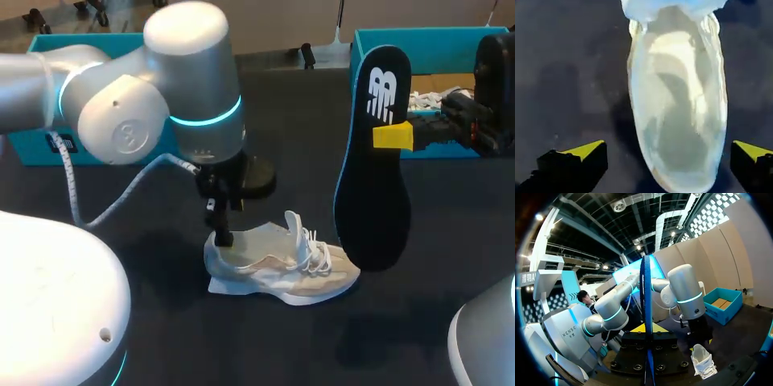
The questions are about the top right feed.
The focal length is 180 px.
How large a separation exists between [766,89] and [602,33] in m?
0.267

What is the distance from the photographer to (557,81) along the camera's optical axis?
0.825ft

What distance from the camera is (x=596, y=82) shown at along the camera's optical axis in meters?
0.245

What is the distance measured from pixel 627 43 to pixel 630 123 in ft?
0.373

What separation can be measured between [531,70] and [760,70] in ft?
1.241

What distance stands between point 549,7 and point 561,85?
15.0cm

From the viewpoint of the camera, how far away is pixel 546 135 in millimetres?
254

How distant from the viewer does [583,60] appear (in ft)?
0.812

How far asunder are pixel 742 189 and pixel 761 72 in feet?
0.645

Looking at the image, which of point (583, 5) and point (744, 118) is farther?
point (583, 5)

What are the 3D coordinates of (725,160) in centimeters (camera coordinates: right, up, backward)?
(11.7, -9.9, -22.7)

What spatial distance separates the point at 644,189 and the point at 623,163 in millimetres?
53

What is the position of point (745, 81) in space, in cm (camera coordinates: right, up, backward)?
(14.8, 2.1, -22.4)

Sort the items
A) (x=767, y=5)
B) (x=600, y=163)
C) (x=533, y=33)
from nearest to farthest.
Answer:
(x=600, y=163)
(x=767, y=5)
(x=533, y=33)

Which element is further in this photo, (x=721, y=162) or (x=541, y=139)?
(x=541, y=139)

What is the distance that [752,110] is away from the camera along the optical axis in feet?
0.732

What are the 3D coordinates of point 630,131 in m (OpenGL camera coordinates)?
(-0.019, -0.049, -0.240)

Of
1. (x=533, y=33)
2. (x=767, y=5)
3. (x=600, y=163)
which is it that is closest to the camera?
(x=600, y=163)

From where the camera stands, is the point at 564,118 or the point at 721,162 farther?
the point at 564,118

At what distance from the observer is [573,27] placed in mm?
250

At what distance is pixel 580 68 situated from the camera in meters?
0.248

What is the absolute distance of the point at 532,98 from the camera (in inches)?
10.10

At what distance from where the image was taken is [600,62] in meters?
0.245
